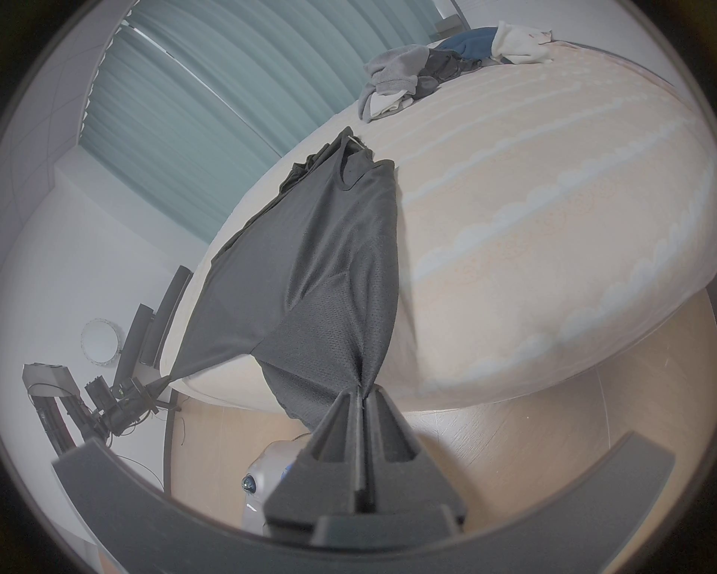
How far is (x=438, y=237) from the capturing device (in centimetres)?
12.5

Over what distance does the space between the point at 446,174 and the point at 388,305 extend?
5.25 inches

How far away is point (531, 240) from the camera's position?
0.277ft

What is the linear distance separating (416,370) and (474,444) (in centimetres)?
42.2

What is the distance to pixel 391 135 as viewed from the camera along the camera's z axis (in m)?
0.264

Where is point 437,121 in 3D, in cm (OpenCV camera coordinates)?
(11.2, -23.5, 21.1)

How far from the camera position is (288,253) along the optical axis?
234 millimetres

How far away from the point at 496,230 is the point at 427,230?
0.048 metres

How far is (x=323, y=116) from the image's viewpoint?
120.5cm

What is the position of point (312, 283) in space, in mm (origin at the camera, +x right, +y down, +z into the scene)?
(-42, -4, 172)

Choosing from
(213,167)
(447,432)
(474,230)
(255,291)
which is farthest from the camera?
(213,167)

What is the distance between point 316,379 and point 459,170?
20.0cm

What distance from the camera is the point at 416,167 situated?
182 millimetres

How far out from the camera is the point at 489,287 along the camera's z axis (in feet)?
0.304

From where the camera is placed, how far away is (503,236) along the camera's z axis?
0.316ft

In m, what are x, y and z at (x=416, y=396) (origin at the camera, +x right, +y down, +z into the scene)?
(0.039, 0.072, 0.115)

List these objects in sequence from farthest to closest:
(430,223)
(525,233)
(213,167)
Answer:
(213,167), (430,223), (525,233)

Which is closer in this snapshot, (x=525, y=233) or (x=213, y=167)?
(x=525, y=233)

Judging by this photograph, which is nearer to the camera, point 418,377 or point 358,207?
point 418,377

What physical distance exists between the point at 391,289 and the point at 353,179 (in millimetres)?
168

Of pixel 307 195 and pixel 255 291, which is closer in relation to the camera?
pixel 255 291

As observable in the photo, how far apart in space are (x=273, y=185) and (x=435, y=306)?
725 mm

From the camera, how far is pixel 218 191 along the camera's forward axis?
64.41 inches
